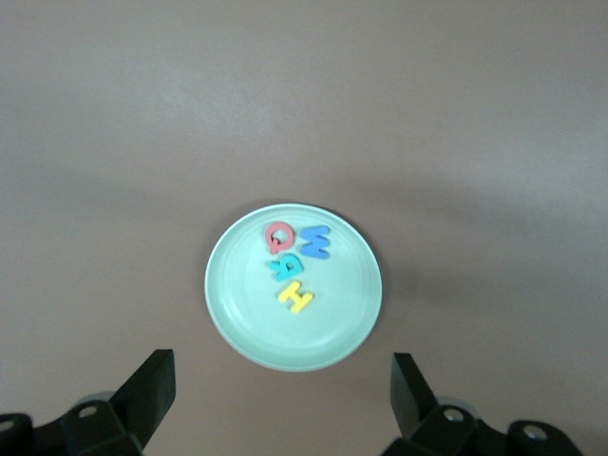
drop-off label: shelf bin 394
Prompt: Tell me if the mint plate at pixel <328, 337> is nearer to the camera than 30 centimeters. Return a boolean.
Response: False

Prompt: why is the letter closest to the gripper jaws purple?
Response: it isn't purple, the letter nearest the jaws is yellow.

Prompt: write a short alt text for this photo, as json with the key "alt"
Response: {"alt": "four colorful letters on a round mint plate, with black gripper jaws at the bottom corners"}

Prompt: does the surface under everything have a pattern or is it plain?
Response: it's a plain greyish surface with just some soft shadows and faint shine.

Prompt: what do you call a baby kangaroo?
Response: a baby kangaroo is called a joey.

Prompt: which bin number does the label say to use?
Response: bin 394

